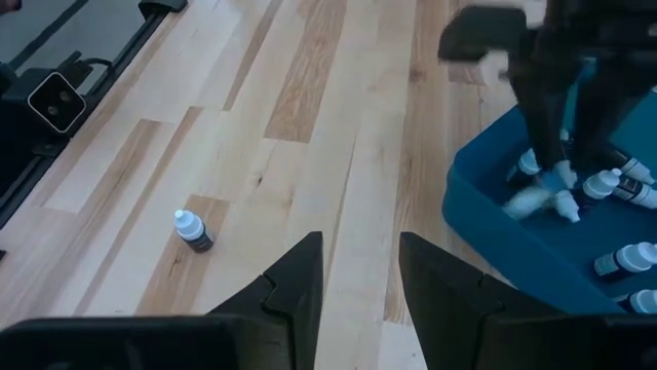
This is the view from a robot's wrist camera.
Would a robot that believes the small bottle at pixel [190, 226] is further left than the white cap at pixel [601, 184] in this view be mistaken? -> No.
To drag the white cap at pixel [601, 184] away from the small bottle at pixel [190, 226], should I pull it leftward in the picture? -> No.
